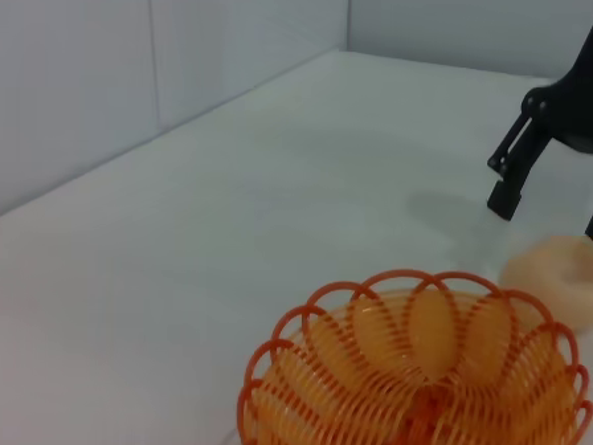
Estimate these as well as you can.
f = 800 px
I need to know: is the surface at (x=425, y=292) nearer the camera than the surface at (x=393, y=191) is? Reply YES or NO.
YES

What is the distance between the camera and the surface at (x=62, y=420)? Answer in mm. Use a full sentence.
Along the camera's viewing axis, the surface at (x=62, y=420) is 371 mm out.

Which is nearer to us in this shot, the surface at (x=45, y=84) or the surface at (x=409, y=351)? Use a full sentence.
Between the surface at (x=409, y=351) and the surface at (x=45, y=84), the nearer to the camera turns out to be the surface at (x=409, y=351).

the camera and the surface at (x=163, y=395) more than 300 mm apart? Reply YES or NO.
YES

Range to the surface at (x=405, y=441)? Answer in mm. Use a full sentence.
From where the picture was taken, the surface at (x=405, y=441) is about 348 mm away.

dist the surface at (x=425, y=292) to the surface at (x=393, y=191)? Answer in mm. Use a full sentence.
A string stretched from the surface at (x=425, y=292) to the surface at (x=393, y=191) would measure 207 mm.

